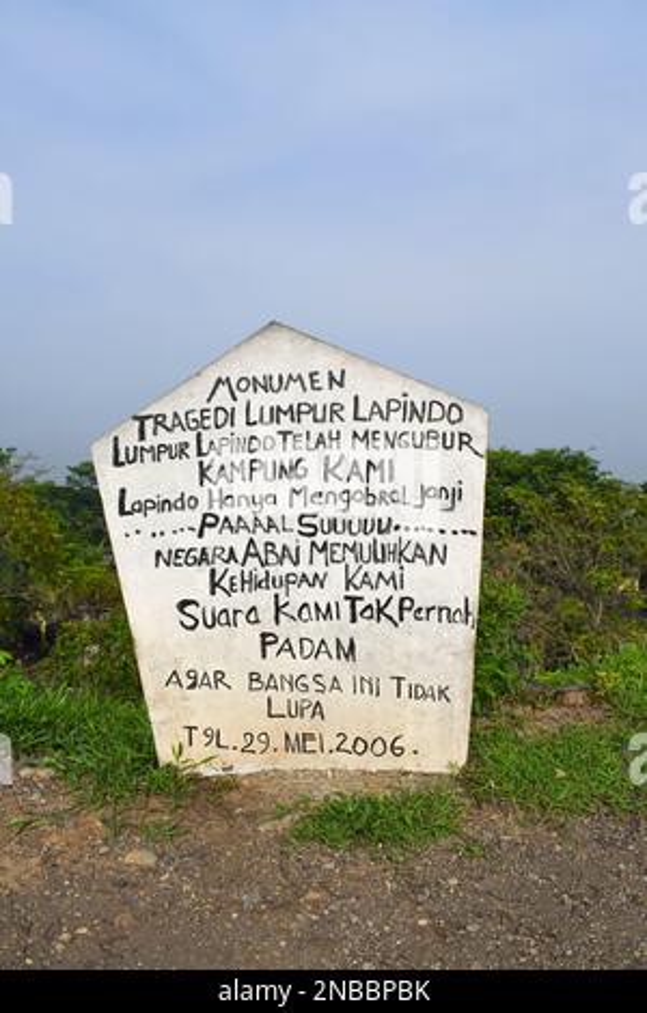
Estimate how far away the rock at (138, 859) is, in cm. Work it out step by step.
Endpoints: (123, 858), (157, 858)
Physical size ≈ 11.2 cm
Size in the image = 157 - 123 = 34 px
Focal length ≈ 1070 px
Depth = focal length · physical size / size in the image = 1070 · 11.2 / 34 = 352.5 cm
